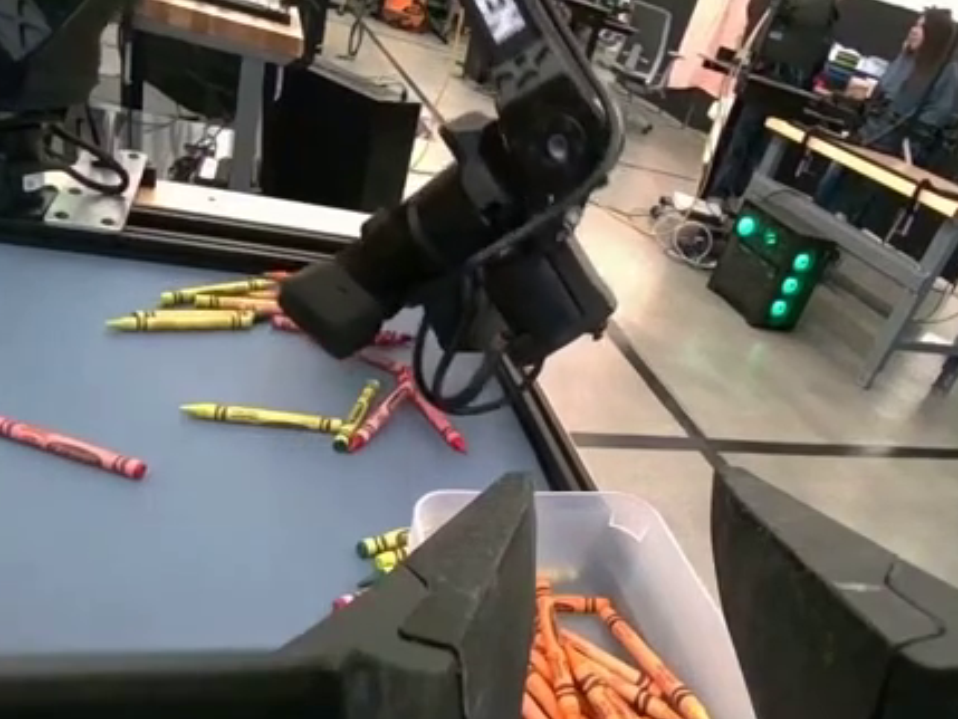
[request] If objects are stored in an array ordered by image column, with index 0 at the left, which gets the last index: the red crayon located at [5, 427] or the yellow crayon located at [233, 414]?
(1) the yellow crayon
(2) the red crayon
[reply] 1
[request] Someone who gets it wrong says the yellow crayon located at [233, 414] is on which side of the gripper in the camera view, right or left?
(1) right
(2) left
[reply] 1
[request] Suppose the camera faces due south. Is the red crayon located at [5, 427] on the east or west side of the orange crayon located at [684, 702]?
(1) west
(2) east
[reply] 2
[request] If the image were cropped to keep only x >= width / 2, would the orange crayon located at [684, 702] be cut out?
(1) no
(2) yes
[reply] 1
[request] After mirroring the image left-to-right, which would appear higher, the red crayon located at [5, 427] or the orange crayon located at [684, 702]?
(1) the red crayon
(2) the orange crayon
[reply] 1
